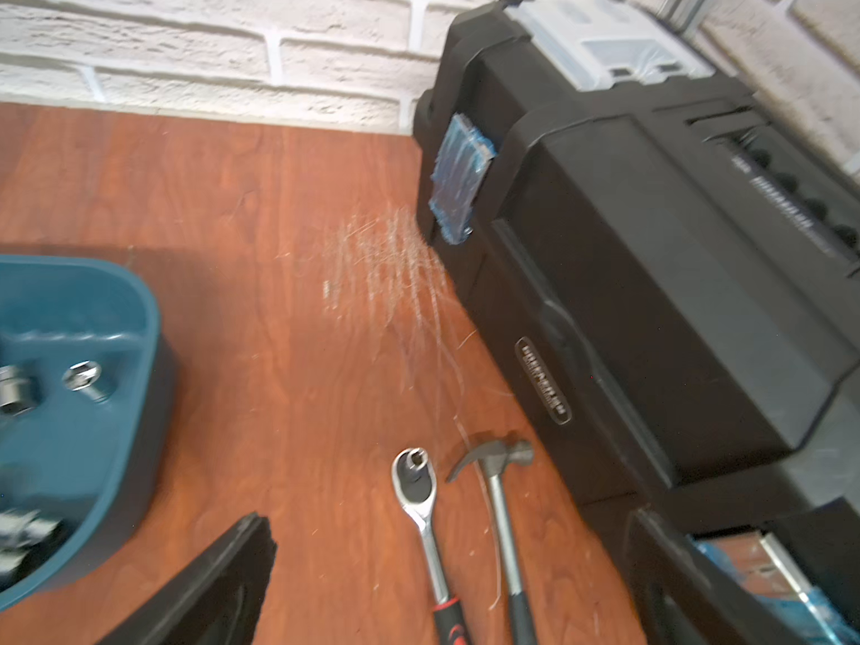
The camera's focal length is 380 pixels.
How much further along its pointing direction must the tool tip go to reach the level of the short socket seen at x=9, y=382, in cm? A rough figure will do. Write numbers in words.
Twelve centimetres
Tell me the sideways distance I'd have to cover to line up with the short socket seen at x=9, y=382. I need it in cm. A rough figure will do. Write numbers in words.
Left: twenty-seven centimetres
